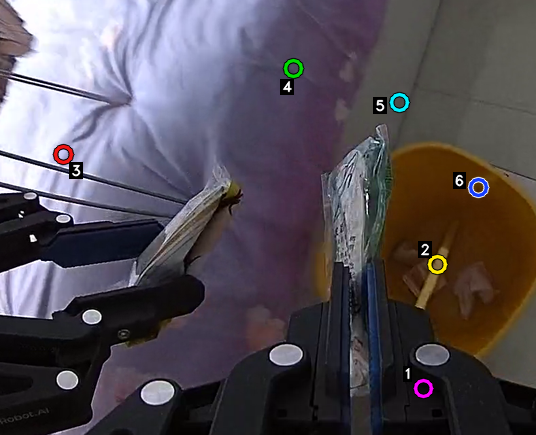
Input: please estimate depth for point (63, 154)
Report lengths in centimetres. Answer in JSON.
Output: {"answer_cm": 59.9}
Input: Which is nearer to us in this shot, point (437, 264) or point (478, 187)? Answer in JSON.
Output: {"answer": "point (478, 187)"}
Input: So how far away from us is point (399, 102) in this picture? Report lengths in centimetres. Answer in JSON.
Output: {"answer_cm": 76.3}
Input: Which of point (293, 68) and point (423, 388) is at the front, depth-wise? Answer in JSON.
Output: {"answer": "point (423, 388)"}
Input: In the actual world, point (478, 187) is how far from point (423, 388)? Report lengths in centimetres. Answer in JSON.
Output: {"answer_cm": 42.7}
